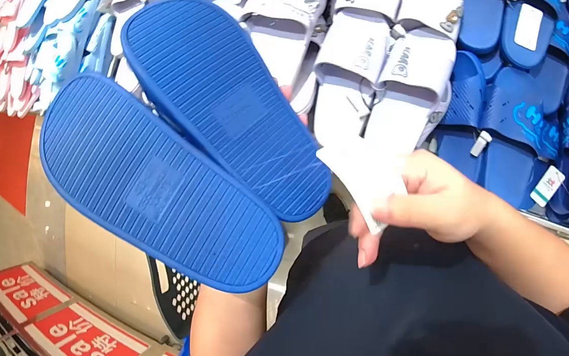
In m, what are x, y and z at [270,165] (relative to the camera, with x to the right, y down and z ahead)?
(-0.012, -0.011, 0.274)

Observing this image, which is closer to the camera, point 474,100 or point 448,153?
point 474,100

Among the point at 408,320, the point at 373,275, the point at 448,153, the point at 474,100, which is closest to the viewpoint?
the point at 408,320

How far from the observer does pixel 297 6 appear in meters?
0.417

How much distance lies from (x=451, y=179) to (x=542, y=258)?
14.0cm

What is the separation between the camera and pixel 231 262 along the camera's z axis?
0.235 metres

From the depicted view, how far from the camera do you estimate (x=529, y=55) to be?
388mm

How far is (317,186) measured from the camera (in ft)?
0.948

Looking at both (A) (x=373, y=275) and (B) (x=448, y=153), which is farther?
(B) (x=448, y=153)

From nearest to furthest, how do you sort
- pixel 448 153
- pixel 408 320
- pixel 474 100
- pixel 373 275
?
pixel 408 320
pixel 373 275
pixel 474 100
pixel 448 153

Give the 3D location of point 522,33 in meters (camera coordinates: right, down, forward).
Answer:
(0.387, -0.271, 0.383)

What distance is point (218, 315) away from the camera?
0.329 m

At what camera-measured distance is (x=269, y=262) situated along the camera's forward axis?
24.3cm

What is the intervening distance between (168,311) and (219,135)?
871mm

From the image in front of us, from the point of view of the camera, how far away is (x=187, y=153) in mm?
239

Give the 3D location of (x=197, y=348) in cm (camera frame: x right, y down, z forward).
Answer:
(-11.7, 20.6, 34.0)

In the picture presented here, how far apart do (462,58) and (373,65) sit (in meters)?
0.186

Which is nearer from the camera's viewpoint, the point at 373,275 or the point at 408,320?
the point at 408,320

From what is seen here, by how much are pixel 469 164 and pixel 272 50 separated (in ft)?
1.242

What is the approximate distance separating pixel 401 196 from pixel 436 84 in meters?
0.274

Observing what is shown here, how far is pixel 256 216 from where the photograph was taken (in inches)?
9.74

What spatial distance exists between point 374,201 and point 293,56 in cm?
31.6

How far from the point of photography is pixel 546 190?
1.507ft
